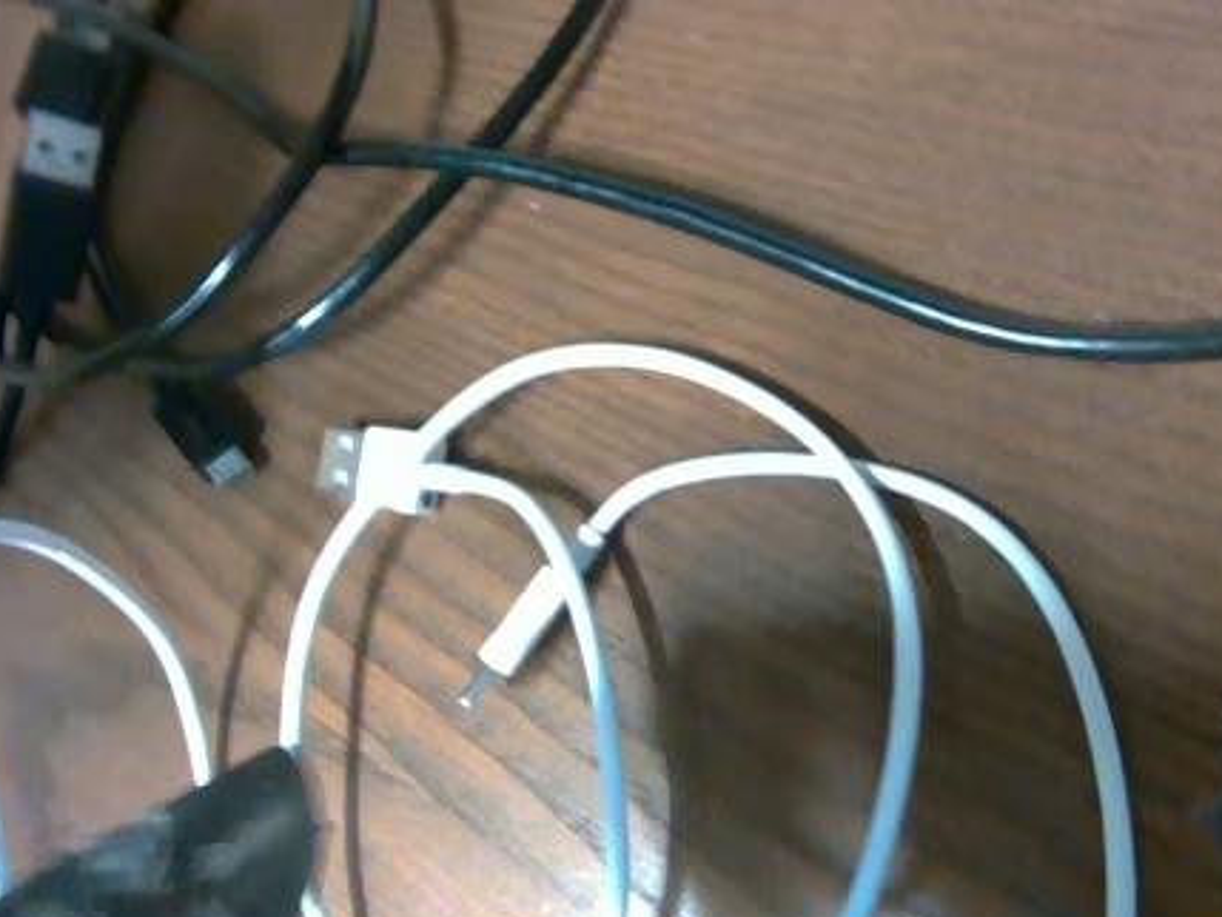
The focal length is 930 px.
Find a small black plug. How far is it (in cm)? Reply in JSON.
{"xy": [209, 422], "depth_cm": 17.6}
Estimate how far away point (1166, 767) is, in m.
0.107
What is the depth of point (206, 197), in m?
0.200
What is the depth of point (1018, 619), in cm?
11.6
